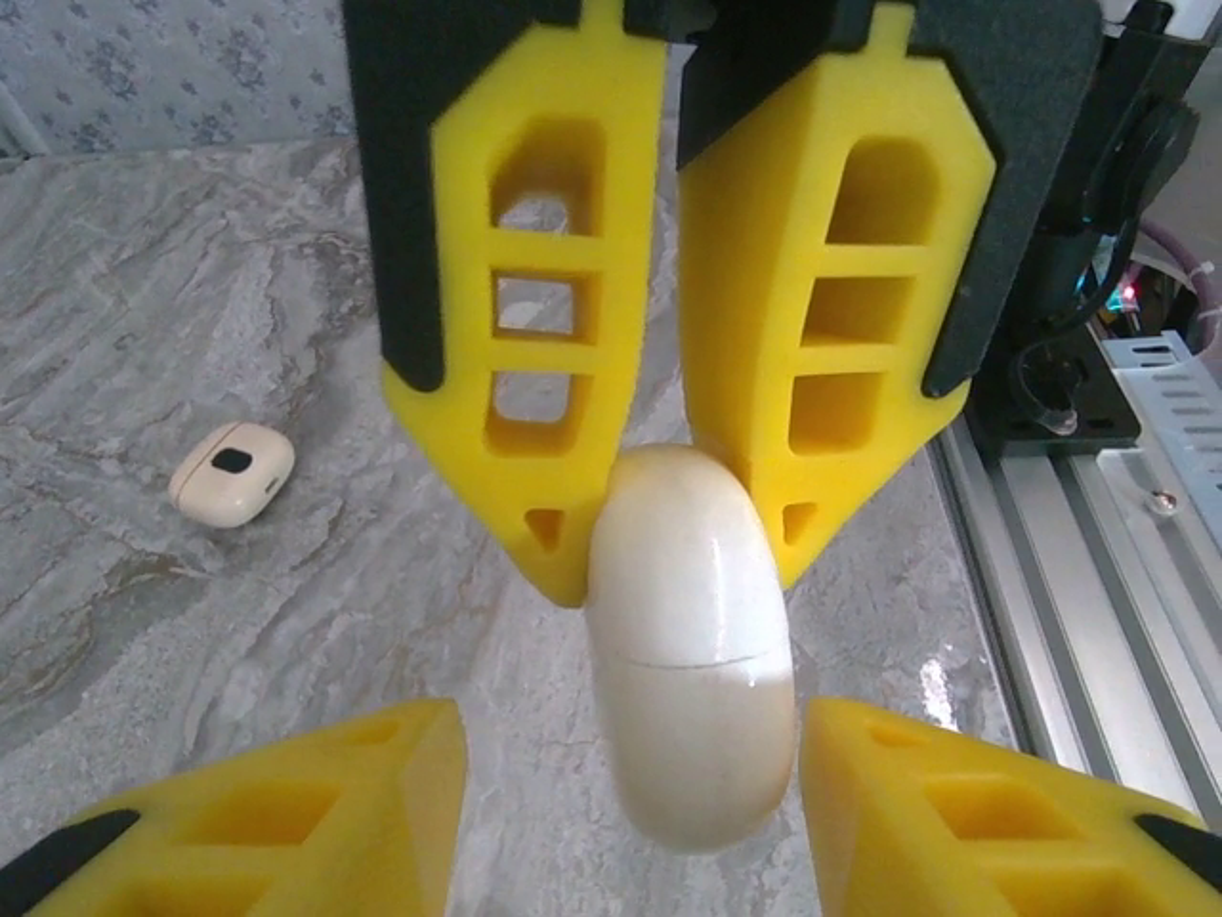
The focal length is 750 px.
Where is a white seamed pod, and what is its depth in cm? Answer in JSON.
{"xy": [688, 650], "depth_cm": 7.3}
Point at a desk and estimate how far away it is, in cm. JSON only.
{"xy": [230, 268], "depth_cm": 47.2}
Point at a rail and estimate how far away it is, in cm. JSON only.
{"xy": [1108, 574], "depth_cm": 29.2}
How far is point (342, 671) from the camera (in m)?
0.293
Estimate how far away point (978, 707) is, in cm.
26.4
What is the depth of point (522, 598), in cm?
30.7
